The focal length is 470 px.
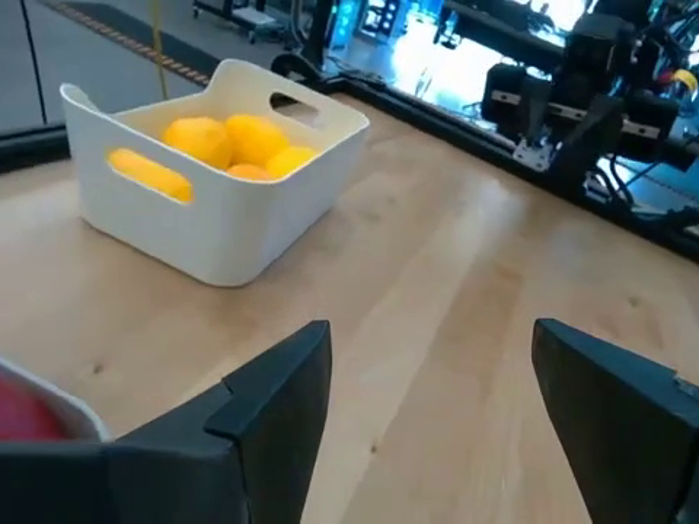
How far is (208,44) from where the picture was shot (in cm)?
361.8

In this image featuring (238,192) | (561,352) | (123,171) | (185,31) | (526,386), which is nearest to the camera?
(561,352)

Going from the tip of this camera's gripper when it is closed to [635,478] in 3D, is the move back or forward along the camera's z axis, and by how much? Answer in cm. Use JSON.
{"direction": "back", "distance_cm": 4.4}

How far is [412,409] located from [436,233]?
221mm

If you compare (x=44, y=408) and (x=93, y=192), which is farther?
(x=93, y=192)

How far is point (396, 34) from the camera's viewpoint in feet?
18.137

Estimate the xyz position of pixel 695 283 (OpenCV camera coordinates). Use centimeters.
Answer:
(43.3, 2.6, 55.3)

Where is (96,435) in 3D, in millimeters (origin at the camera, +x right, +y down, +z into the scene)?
(-64, 44, 123)

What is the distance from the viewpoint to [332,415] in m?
0.247

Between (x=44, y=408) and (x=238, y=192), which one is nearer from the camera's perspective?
(x=44, y=408)

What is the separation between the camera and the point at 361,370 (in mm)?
278

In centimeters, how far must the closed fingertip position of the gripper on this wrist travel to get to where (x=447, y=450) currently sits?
16.6

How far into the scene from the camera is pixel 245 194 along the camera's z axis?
0.256 m

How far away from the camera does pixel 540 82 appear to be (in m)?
0.466

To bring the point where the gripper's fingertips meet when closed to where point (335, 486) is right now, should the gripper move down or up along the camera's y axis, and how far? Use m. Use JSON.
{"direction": "down", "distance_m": 0.083}

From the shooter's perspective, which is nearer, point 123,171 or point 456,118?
point 123,171

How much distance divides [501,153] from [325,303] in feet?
1.520

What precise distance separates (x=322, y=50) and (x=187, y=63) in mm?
1183

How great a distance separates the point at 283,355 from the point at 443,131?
66.6 centimetres

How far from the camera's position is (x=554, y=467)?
258 millimetres

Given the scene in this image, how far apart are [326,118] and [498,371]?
0.256 meters

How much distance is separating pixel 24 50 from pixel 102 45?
0.471 meters

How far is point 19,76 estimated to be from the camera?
7.539 ft

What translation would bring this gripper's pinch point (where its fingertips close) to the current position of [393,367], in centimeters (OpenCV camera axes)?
(0.9, 4.5, 18.0)

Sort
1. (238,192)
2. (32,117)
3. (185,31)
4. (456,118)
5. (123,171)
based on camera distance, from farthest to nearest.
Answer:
(185,31) → (32,117) → (456,118) → (123,171) → (238,192)

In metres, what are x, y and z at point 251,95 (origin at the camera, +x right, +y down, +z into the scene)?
(-0.086, -0.147, 0.423)

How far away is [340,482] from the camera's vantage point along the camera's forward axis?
0.218 metres
